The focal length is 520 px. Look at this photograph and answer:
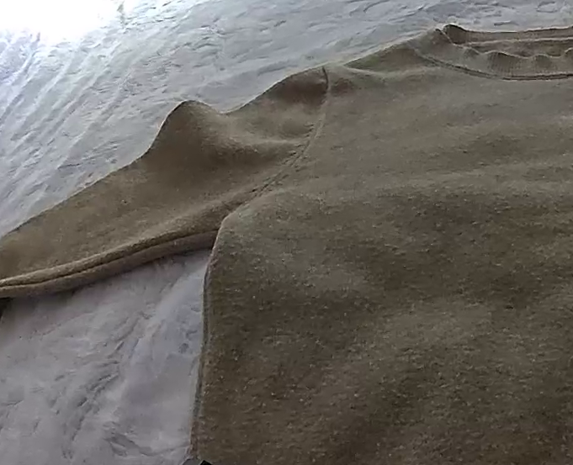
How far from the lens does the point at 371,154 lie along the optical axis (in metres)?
0.305

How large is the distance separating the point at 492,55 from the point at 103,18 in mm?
788

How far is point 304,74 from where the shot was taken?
1.342ft

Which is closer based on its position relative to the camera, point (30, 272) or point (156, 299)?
point (156, 299)

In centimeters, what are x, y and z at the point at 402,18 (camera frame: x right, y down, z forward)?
(9.9, -20.9, 46.4)

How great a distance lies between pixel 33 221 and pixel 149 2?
577mm

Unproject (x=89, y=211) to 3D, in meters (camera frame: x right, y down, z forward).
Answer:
(-0.155, -0.021, 0.387)

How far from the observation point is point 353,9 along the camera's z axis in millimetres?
515

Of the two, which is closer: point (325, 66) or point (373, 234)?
point (373, 234)

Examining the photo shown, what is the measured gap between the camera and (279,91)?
0.403 metres

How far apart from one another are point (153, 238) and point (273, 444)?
16.4cm

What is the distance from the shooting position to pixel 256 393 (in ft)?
0.701

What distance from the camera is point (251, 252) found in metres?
0.259

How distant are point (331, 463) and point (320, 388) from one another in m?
0.033

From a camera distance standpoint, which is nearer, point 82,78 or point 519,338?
point 519,338

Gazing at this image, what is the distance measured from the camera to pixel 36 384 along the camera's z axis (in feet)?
0.923

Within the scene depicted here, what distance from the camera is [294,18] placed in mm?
547
